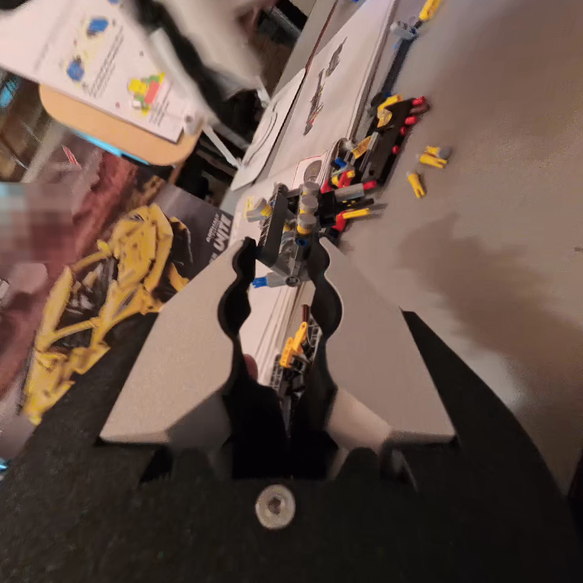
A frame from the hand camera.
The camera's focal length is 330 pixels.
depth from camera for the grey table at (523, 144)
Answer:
Around 16.3 cm.
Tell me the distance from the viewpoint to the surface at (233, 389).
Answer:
Around 7.3 cm.
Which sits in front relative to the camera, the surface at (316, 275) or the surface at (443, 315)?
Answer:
Pretty sure it's the surface at (316, 275).
